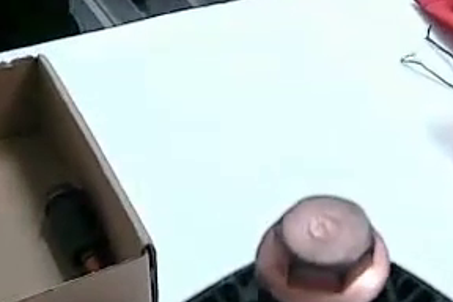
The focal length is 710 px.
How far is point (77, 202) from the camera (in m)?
0.35
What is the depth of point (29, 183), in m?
0.38
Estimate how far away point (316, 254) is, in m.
0.12
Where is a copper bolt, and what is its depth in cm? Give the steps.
Position in the image: (323, 261)
Endpoints: (278, 299), (368, 221)
Apparent size = sqrt((368 - 278)^2 + (299 - 221)^2) = 119 px
Actual size: about 2.1 cm
Depth = focal length * actual size / apparent size = 710 * 2.1 / 119 = 12.5 cm
